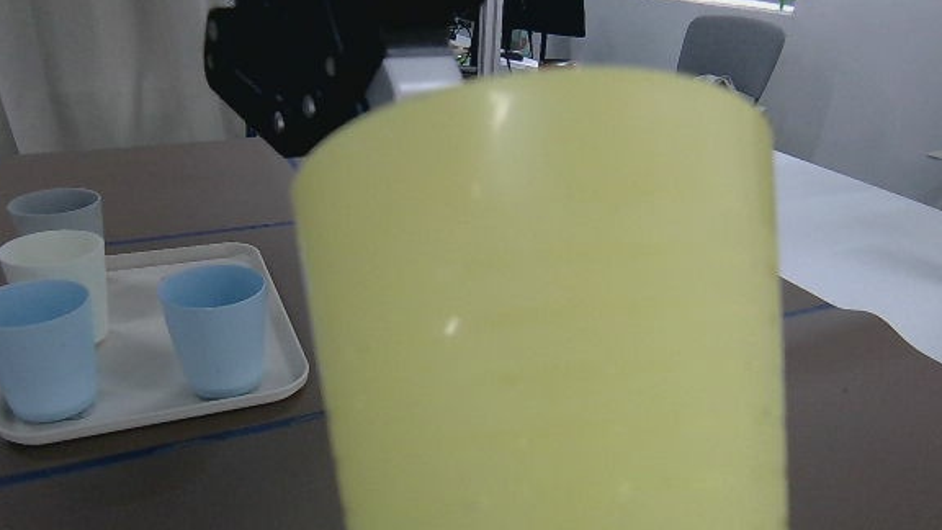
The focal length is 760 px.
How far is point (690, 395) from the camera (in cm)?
13.9
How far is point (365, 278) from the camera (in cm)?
14.6
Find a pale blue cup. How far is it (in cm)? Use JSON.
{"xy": [30, 362], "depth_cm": 50.7}
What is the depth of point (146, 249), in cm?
82.1
